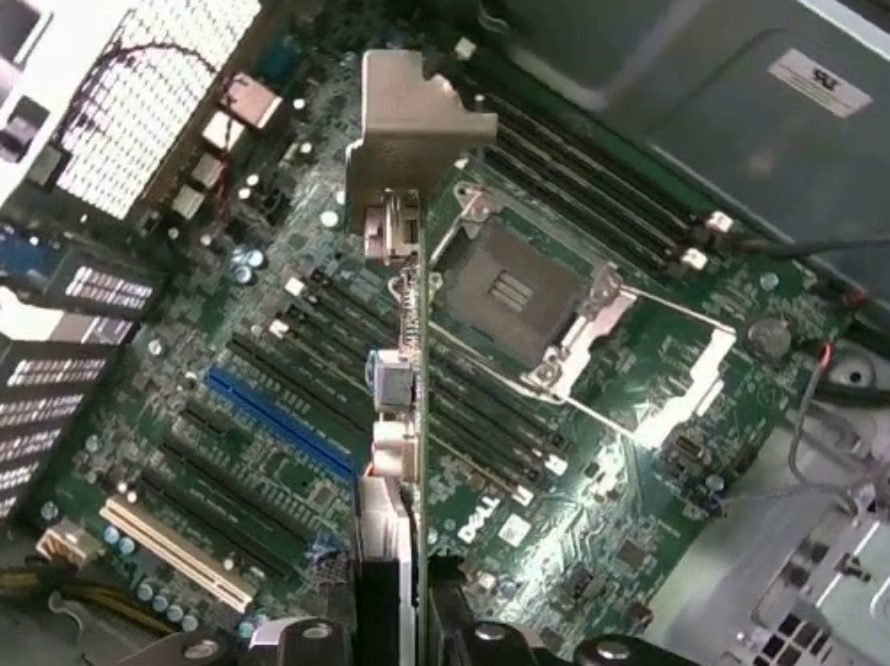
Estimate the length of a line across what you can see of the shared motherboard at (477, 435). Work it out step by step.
Actual size ≈ 29.5 cm
Opposite edges: (169, 229), (673, 566)
Size in pixels = √((673 - 169)² + (566 - 229)²) = 606 px
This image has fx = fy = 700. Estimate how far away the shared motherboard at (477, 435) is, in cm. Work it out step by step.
Distance = focal length × actual size / size in pixels = 700 × 29.5 / 606 = 34.1 cm
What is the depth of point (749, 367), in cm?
33.5
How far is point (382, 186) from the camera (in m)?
0.142
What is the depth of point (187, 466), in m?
0.347
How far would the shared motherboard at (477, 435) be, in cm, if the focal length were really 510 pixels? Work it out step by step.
Distance = focal length × actual size / size in pixels = 510 × 29.5 / 606 = 24.8 cm
